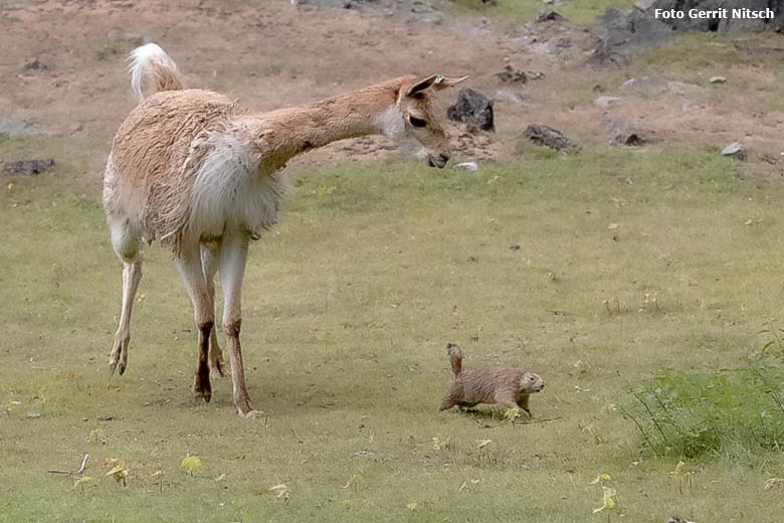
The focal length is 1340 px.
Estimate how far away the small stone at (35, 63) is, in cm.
1678.1
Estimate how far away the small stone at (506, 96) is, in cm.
1609.4
